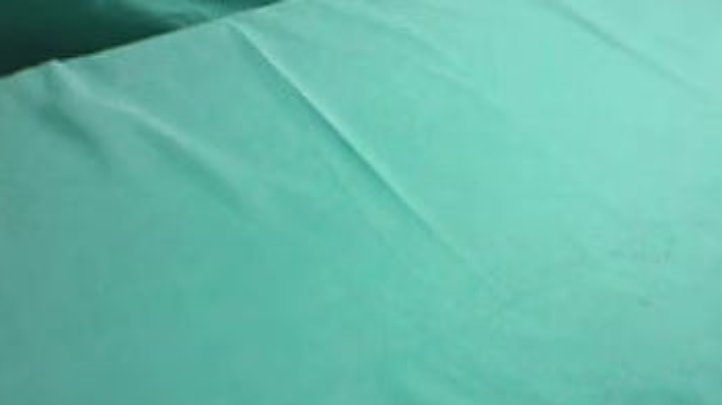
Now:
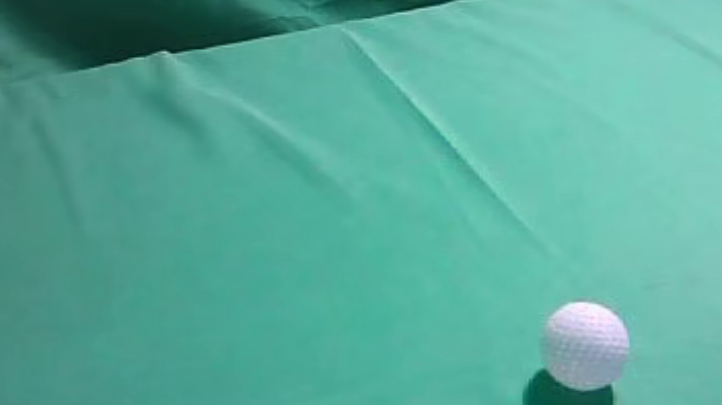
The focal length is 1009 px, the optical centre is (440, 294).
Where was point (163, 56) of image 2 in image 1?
[53, 66]
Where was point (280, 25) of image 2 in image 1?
[170, 22]
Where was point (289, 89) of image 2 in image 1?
[182, 92]
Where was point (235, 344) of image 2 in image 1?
[150, 364]
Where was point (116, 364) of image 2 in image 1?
[36, 396]
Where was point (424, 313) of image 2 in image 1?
[331, 316]
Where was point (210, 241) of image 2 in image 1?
[118, 261]
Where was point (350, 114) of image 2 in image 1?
[246, 114]
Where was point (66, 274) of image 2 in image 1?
out of view
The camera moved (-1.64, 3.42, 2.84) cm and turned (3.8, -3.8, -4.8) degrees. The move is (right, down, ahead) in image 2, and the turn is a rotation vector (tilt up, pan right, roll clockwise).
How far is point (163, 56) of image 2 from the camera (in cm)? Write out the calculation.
Same point in image 1: (53, 66)
Lens distortion: small
Corrected for the turn = (53, 66) rotated by (-3.8, 3.8, 4.8) degrees = (149, 112)
Shift in y = 112 - 56 = 56 px
Pixels from centre = 112 - 294 = -182 px
Depth = (focal length * move down - pixels from centre * move ahead) / shift = (1009 * 3.42 - (-182) * 2.84) / 56 = (3450.78 - (-516.88)) / 56 = 3967.66 / 56 = 70.9 cm
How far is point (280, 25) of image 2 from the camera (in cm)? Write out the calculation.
Same point in image 1: (170, 22)
Lens distortion: small
Corrected for the turn = (170, 22) rotated by (-3.8, 3.8, 4.8) degrees = (264, 78)
Shift in y = 78 - 25 = 53 px
Pixels from centre = 78 - 294 = -216 px
Depth = (focal length * move down - pixels from centre * move ahead) / shift = (1009 * 3.42 - (-216) * 2.84) / 53 = (3450.78 - (-613.44)) / 53 = 4064.22 / 53 = 76.7 cm
